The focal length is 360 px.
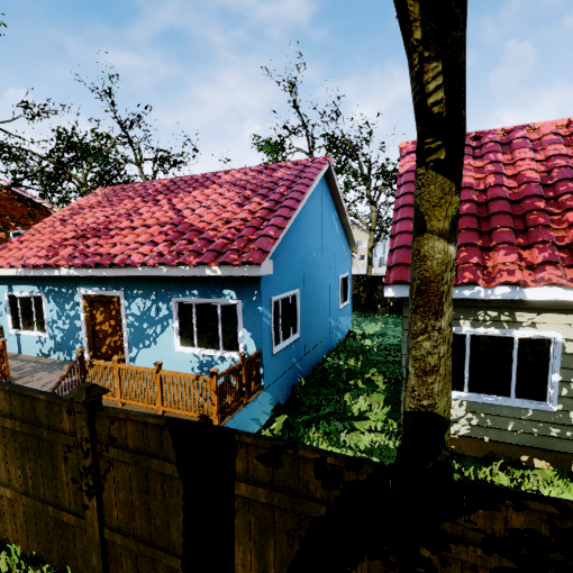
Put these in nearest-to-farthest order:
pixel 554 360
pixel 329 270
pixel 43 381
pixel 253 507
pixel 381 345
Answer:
pixel 253 507 → pixel 554 360 → pixel 43 381 → pixel 329 270 → pixel 381 345

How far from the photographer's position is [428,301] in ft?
12.3

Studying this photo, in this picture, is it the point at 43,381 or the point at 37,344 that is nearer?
the point at 43,381

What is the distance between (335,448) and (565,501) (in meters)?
5.21

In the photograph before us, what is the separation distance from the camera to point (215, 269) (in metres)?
7.71

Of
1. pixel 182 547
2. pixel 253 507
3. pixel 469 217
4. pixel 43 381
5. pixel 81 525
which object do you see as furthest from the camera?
pixel 43 381

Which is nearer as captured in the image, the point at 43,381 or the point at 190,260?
the point at 190,260

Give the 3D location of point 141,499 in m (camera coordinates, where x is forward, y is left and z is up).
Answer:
(3.64, 1.54, -2.25)

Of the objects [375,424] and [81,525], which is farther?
[375,424]

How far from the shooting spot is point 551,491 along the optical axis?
6.01 meters

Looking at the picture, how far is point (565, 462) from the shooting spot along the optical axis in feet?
21.3

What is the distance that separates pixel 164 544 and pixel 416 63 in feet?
16.9

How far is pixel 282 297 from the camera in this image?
9209mm

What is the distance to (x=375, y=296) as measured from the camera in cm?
2191

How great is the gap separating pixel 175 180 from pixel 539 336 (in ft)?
40.8

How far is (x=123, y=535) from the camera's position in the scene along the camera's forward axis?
377 centimetres

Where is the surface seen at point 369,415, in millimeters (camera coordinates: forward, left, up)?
(8888, -2006, -3172)

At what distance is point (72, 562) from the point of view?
13.8 ft

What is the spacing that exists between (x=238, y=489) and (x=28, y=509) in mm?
3422

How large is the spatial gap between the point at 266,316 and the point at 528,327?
501 centimetres

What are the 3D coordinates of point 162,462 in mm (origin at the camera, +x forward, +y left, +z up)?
(3429, 1233, -1738)

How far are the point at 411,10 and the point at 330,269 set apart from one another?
10936 mm

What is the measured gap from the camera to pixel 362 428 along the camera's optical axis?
8014mm
